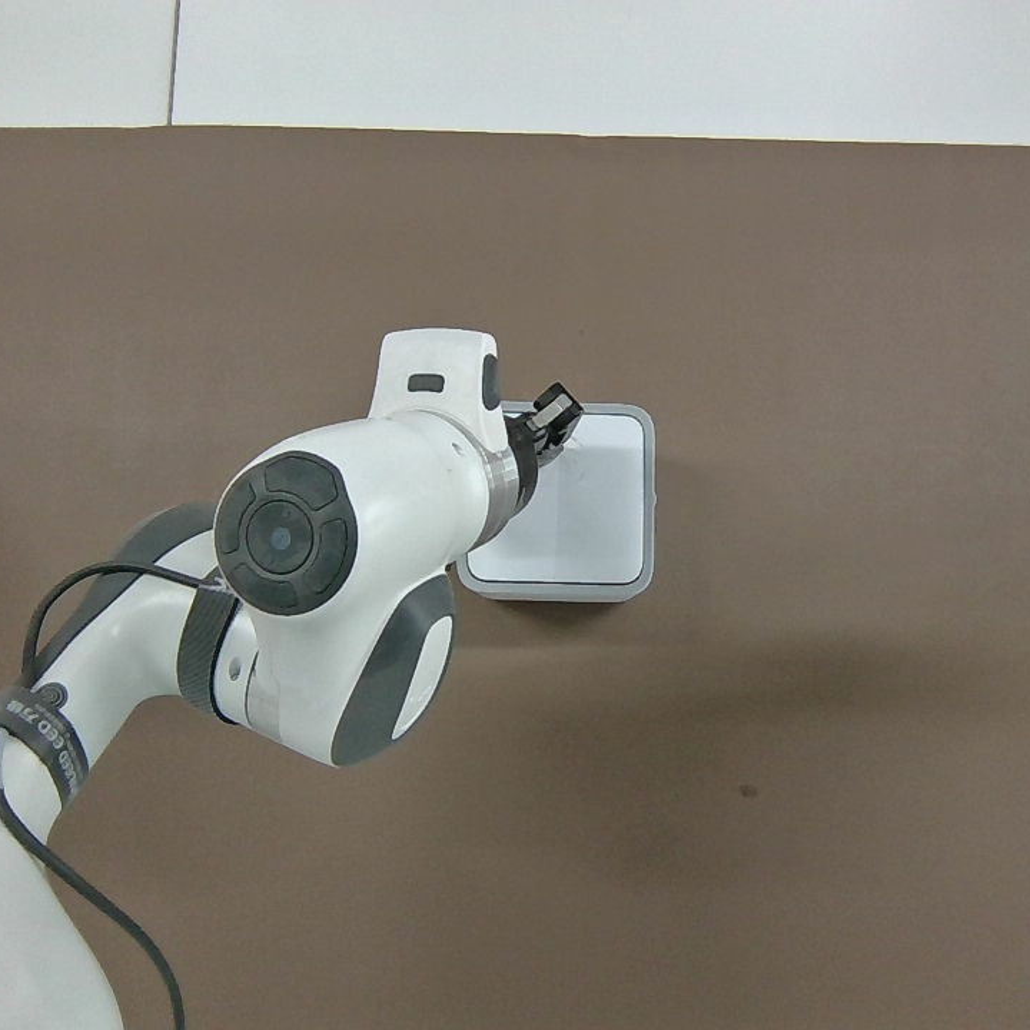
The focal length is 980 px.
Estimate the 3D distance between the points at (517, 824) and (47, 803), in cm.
46.0
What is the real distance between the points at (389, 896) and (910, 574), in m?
0.54
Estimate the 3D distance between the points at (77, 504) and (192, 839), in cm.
31.0
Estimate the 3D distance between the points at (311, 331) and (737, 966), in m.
0.67
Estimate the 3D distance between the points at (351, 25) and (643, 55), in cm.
28.3
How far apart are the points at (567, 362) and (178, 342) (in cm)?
35.6
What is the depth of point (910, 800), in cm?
85.2
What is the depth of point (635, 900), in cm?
83.8
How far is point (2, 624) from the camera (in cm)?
85.4
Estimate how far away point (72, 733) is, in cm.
46.1
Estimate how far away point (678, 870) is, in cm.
84.5
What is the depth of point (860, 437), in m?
0.89
